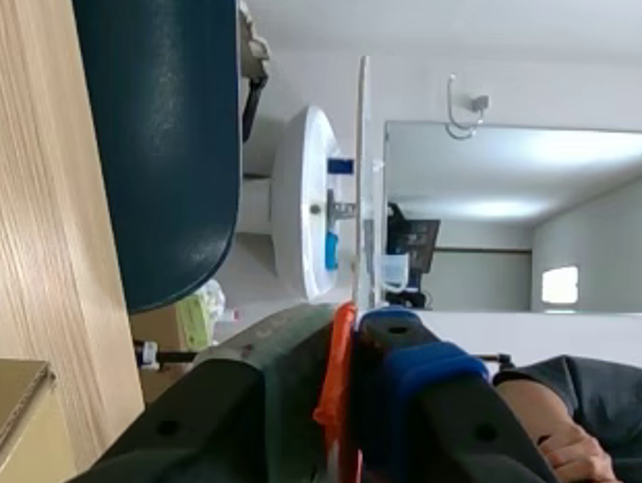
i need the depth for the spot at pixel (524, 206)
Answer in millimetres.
2802 mm

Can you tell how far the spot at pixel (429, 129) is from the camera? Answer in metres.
2.602 m

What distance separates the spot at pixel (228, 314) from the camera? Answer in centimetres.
239.5 cm

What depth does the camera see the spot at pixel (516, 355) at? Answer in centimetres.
251.7 cm

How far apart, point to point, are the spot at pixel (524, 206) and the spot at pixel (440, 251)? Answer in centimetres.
33.9 cm

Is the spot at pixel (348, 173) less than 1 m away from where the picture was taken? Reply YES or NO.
NO

